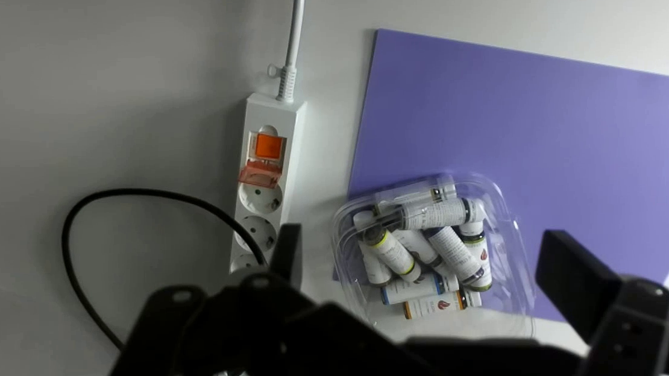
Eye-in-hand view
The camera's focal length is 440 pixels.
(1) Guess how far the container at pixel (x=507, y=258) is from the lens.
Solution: 44.8 centimetres
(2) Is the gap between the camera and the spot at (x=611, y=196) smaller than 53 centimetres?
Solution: yes
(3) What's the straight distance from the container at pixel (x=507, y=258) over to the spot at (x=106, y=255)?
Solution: 43.5 centimetres
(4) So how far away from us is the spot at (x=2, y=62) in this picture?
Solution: 42.4 centimetres
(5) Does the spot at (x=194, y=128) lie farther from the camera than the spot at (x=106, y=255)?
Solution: no
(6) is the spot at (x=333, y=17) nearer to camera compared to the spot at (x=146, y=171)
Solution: yes
